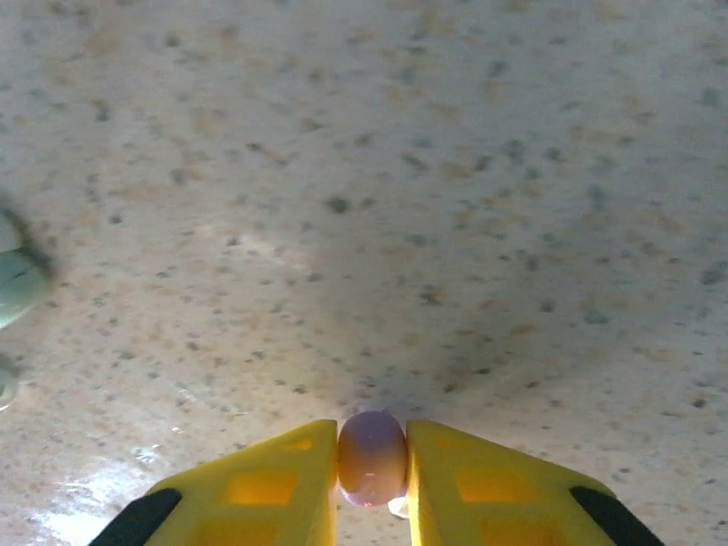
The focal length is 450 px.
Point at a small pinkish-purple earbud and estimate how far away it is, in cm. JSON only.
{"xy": [372, 454], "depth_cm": 8.8}
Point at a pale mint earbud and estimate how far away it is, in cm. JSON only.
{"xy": [17, 286], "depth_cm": 9.4}
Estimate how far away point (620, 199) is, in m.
0.07
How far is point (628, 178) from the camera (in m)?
0.07
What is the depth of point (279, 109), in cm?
7.3
